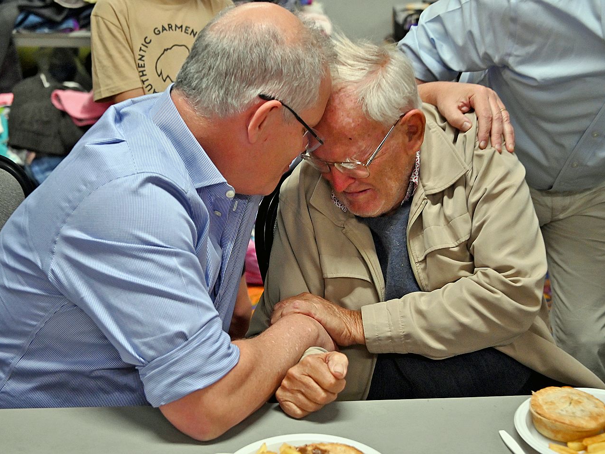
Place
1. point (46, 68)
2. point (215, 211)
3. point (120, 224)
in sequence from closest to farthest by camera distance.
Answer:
point (120, 224) → point (215, 211) → point (46, 68)

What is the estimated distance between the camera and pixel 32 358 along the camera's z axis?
1288 millimetres

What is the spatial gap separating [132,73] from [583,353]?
2.33 m

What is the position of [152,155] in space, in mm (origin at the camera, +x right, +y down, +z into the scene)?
(-299, -143, 1228)

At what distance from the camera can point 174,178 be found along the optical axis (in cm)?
121

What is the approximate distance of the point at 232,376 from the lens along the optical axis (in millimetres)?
1144

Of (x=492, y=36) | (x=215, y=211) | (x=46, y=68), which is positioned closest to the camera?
(x=215, y=211)

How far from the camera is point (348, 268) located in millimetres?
1692

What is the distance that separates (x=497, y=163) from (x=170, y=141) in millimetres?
848

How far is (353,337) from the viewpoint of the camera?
157 centimetres

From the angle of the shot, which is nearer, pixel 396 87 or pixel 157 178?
pixel 157 178

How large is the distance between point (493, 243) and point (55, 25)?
9.26 feet

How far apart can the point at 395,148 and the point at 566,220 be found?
2.72 feet

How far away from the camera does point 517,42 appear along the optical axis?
1.84 meters

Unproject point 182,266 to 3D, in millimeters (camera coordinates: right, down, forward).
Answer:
(-221, 72, 1132)

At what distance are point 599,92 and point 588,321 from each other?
2.56 feet

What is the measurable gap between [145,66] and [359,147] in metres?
1.82

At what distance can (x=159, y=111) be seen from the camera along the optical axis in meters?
1.33

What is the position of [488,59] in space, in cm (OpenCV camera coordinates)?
(58, -52, 191)

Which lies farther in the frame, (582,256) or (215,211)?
(582,256)

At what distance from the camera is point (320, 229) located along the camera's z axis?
172 centimetres

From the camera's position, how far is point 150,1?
3.02m

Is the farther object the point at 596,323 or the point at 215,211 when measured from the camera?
the point at 596,323
